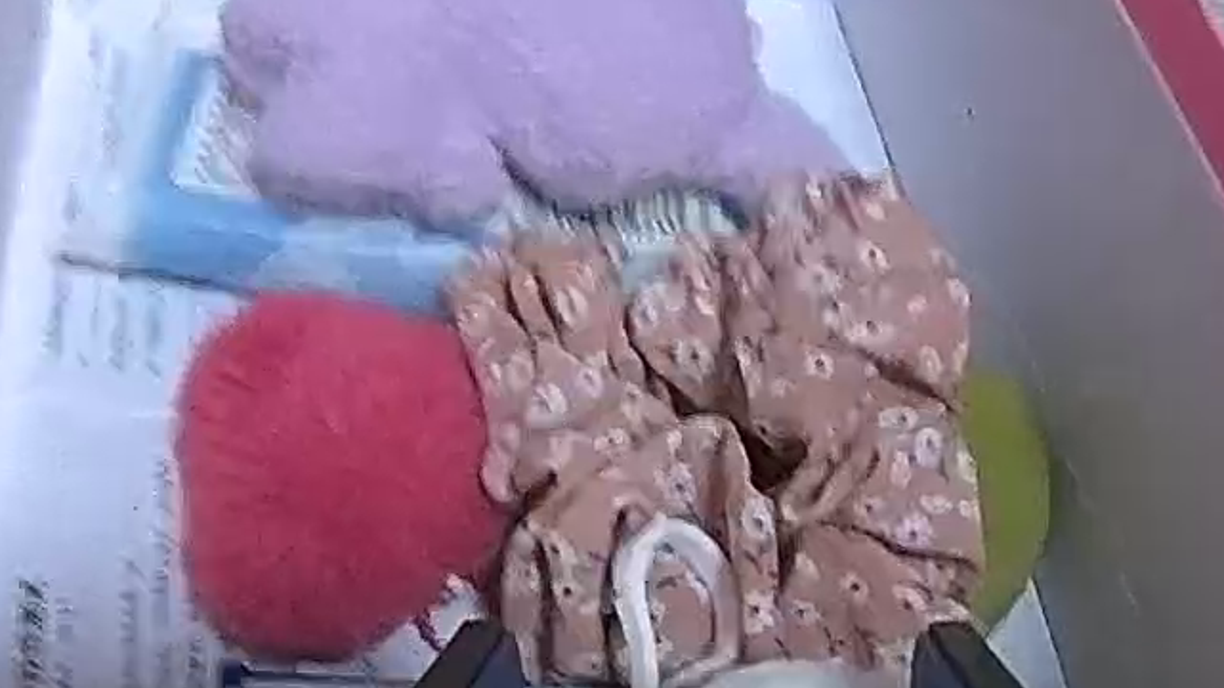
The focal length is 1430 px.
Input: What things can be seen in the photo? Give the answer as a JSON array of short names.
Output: ["lilac fluffy item", "red pompom", "floral scrunchie", "blue object", "white bristles", "green rounded object", "white loop", "printed paper", "gripper fingertips"]
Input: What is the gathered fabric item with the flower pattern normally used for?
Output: It looks like a scrunchie, which is used for tying back hair.
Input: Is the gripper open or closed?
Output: The gripper is open, with its two dark fingertips spread well apart.
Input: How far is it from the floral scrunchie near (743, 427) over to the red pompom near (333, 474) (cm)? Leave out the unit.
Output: 6.6
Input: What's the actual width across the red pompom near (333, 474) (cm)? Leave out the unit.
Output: 5.0
